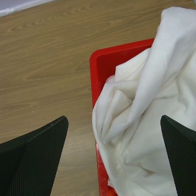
Determine the left-right offset of the white shirt at 180,81 from the fingertips. (Unit: cm) 8.8 to the right
How far in front of the end effector tip, along its axis, is the white shirt at 180,81? (Unit: cm) Leave out the unit. 7.4
